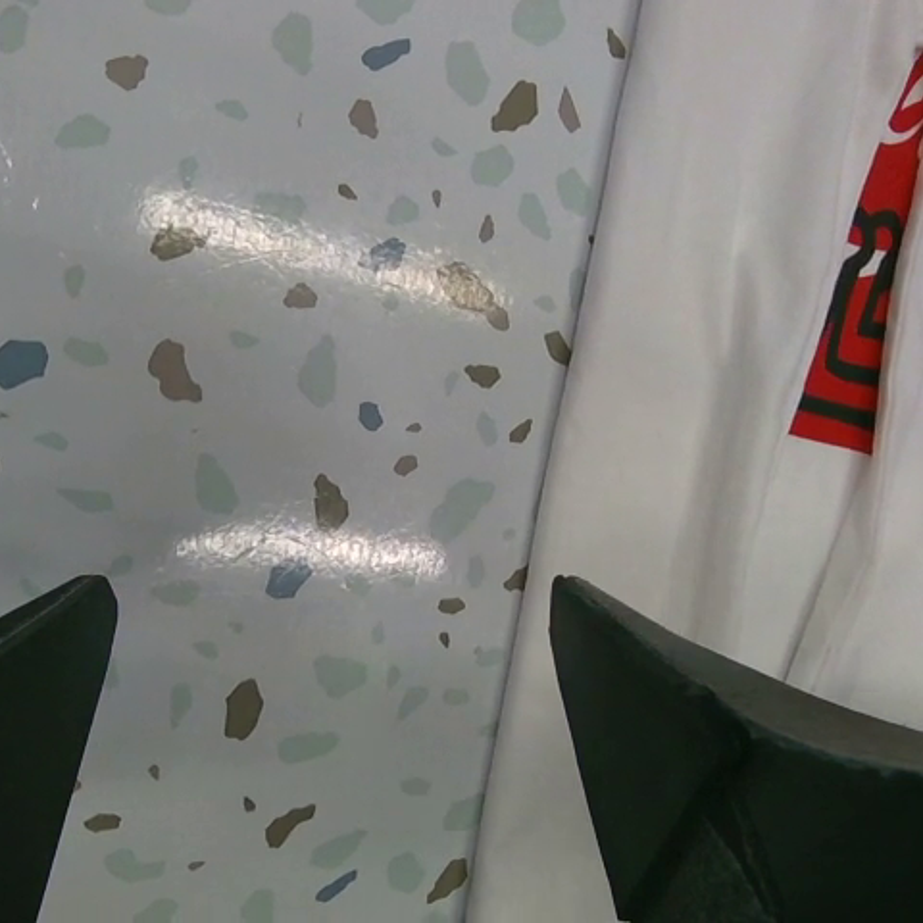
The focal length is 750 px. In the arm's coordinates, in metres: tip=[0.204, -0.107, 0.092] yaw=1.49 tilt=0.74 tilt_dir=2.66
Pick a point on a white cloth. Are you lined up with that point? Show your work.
White cloth: at (756, 104)
Going straight down, the gripper lands at: (243, 503)
Offset right in the picture ≈ 0.189 m
Offset up in the picture ≈ 0.135 m
Picture right, in the arm's axes = (cos(yaw), sin(yaw)) = (cos(1.49), sin(1.49)) = (0.081, 0.997)
Picture up, in the arm's axes = (-sin(yaw), cos(yaw)) = (-0.997, 0.081)
Move = offset right × picture right + offset up × picture up = 0.189 × (0.081, 0.997) + 0.135 × (-0.997, 0.081) = (-0.119, 0.199) m
Goal = tip + move = (0.204, -0.107) + (-0.119, 0.199) = (0.085, 0.092) m
Distance to move = √((-0.119)² + 0.199²) = 0.232 m
Lined up (within 0.02 m)? 0.232 ≥ 0.02, so no
